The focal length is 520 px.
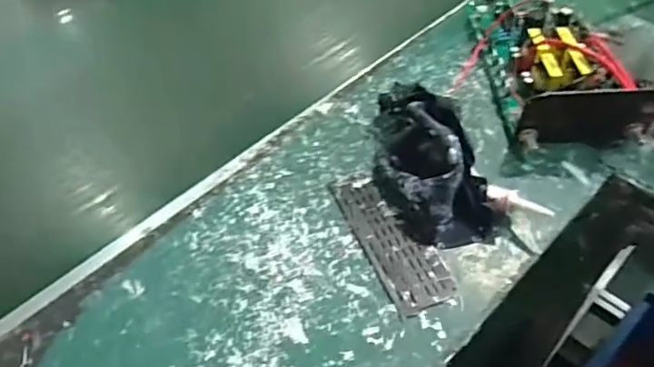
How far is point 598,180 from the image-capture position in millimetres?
506

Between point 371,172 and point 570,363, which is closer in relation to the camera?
point 371,172

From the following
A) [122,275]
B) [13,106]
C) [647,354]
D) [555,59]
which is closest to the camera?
[122,275]

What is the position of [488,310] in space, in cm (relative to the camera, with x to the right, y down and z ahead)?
(13.2, 10.4, 42.4)

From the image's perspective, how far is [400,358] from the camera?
1.314 ft

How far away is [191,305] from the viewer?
1.433ft

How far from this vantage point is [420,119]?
0.484 m

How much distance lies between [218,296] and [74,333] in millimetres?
118

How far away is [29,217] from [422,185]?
919 millimetres

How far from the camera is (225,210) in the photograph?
498 mm

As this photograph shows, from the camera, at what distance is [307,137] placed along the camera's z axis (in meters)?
0.556

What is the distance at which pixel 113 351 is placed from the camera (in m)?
0.414

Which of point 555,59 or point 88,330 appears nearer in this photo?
point 88,330

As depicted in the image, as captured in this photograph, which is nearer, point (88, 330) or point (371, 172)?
point (88, 330)

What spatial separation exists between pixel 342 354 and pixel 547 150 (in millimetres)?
299

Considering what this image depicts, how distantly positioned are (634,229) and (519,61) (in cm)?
21.5

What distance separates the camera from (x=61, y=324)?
1.413 feet

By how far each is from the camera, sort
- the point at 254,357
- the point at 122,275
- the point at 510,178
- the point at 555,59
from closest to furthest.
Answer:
the point at 254,357
the point at 122,275
the point at 510,178
the point at 555,59

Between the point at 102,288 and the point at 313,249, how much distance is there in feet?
0.613

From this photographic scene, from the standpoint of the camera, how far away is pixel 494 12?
0.669 metres

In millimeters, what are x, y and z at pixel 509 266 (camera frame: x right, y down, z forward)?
(157, 72, 447)

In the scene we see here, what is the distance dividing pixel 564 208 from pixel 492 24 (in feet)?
0.924

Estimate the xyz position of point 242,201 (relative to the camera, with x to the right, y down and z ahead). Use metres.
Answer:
(-0.082, 0.017, 0.504)
